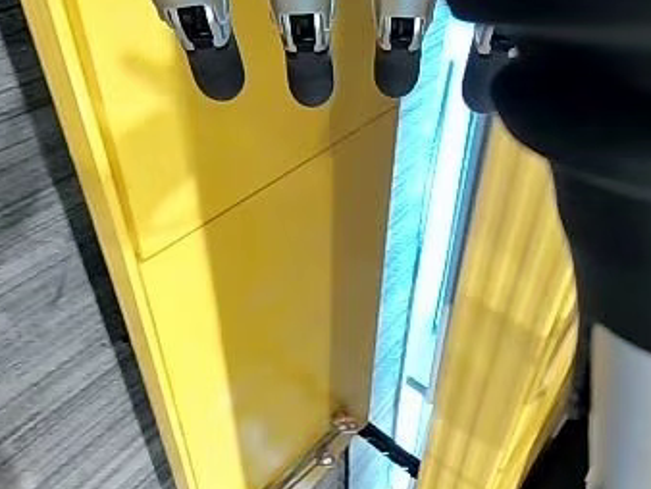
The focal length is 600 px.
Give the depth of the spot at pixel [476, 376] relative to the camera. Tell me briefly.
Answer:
About 30.7 centimetres.
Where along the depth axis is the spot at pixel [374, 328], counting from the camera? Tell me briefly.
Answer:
It's 120.0 centimetres away.
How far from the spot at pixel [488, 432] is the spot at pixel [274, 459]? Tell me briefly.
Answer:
They're about 83.5 centimetres apart.
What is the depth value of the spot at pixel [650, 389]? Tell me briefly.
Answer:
Estimated at 7.4 centimetres.
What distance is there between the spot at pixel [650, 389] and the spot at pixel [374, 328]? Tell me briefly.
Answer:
roughly 113.6 centimetres
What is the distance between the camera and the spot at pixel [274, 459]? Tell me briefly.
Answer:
The spot at pixel [274, 459] sits about 109.1 centimetres away.
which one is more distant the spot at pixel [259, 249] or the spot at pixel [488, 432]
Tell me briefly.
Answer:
The spot at pixel [259, 249] is further away.
